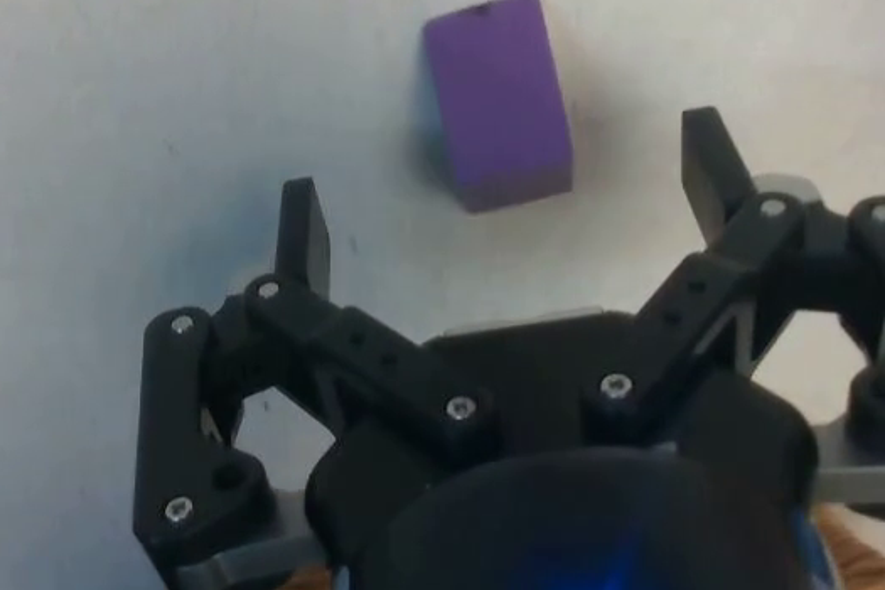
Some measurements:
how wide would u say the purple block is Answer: ~28mm
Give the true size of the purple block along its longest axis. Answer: ~49mm
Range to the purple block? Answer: ~239mm
